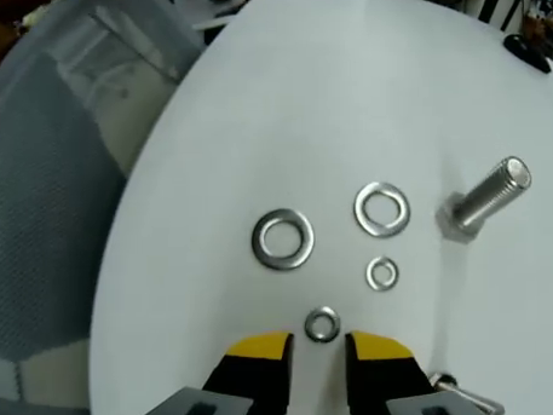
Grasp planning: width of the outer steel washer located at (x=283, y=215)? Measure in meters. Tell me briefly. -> roughly 0.035 m
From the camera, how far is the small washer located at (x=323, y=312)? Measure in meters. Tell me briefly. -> The small washer located at (x=323, y=312) sits about 0.131 m away.
